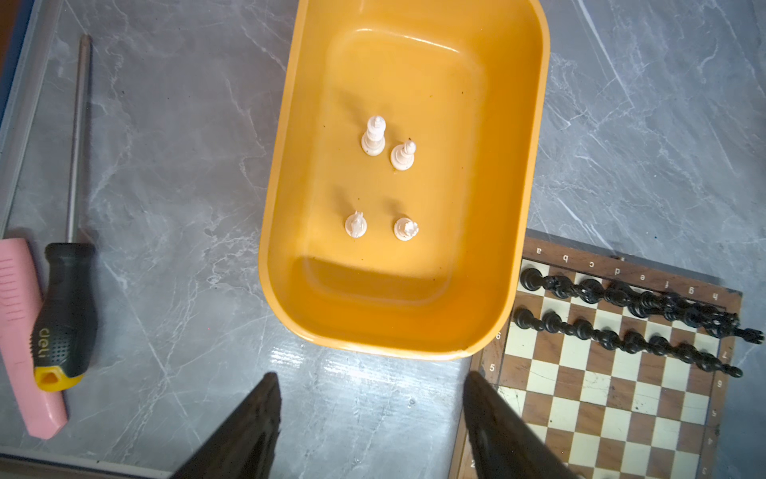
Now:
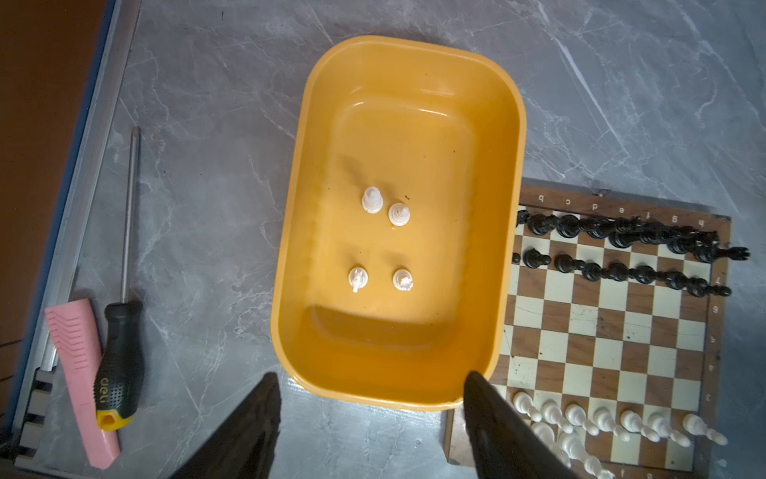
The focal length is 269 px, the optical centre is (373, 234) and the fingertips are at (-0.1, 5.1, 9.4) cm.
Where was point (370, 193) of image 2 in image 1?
[371, 131]
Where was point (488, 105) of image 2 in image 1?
[503, 33]
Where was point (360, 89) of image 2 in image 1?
[363, 12]
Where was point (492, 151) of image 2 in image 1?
[506, 87]
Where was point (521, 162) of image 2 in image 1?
[542, 99]
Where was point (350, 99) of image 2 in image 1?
[350, 24]
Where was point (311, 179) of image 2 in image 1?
[305, 110]
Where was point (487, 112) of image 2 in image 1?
[502, 43]
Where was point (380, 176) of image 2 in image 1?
[381, 114]
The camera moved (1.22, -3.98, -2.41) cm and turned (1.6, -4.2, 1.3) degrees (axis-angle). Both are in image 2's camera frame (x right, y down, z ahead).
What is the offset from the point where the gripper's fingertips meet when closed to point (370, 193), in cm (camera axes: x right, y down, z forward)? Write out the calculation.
Match in image 1: (371, 131)
Lens distortion: small
Without the rotation = (371, 131) rotated by (-1.6, 4.2, -1.3) degrees = (388, 139)
Parallax in y = 139 - 193 = -54 px
Pixels from centre = 139 - 234 = -95 px
Depth = (focal length * move down - pixels from centre * move ahead) / parallax = (269 * (-3.98) - (-95) * (-2.41)) / (-54) = (-1070.62 - 228.95) / (-54) = -1299.57 / (-54) = 24.1 cm
Right of the camera ≈ -0.3 cm
Down from the camera ≈ -3.4 cm
Offset = (right, down, depth) - fingertips = (-0.3, -3.4, 24.1) - (-0.1, 5.1, 9.4) = (-0.2, -8.5, 14.7) cm
Would the fingertips close on that exact spot? no
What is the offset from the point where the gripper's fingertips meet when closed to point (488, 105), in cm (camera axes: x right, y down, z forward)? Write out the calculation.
Match in image 1: (503, 33)
Lens distortion: small
Without the rotation = (503, 33) rotated by (-1.6, 4.2, -1.3) degrees = (521, 34)
Parallax in y = 34 - 105 = -71 px
Pixels from centre = 34 - 234 = -200 px
Depth = (focal length * move down - pixels from centre * move ahead) / parallax = (269 * (-3.98) - (-200) * (-2.41)) / (-71) = (-1070.62 - 482) / (-71) = -1552.62 / (-71) = 21.9 cm
Right of the camera ≈ 9.3 cm
Down from the camera ≈ -9.8 cm
Offset = (right, down, depth) - fingertips = (9.3, -9.8, 21.9) - (-0.1, 5.1, 9.4) = (9.4, -14.9, 12.5) cm
Would the fingertips close on that exact spot? no
